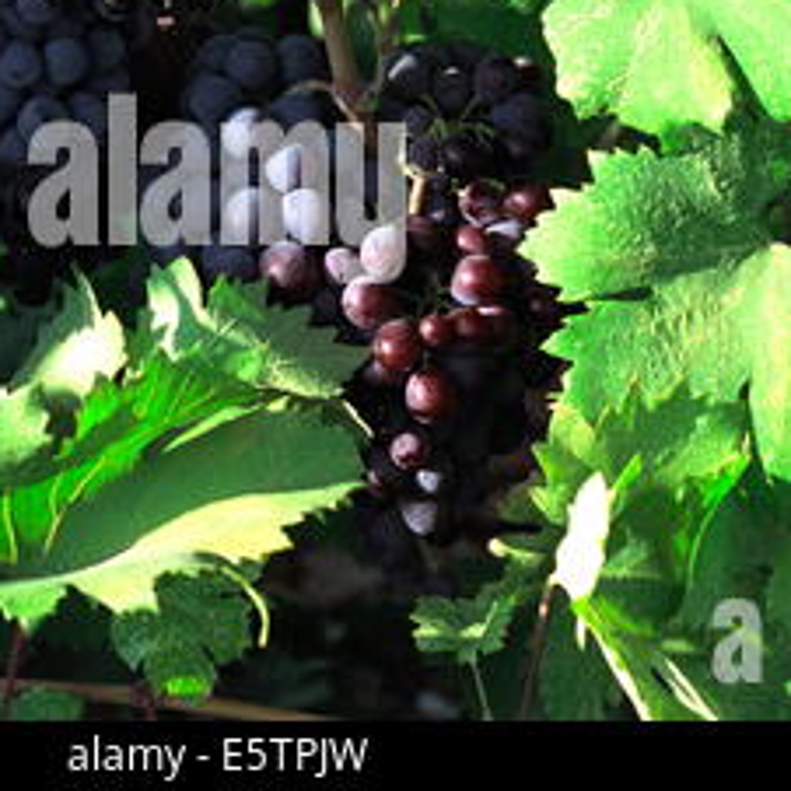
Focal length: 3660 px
> Width of the dark purple grape cluster at (449, 299) greater than 5 cm? (Y/N)
Y
> Quick question, how long is the dark purple grape cluster at (449, 299) (centimeters)?
15.8
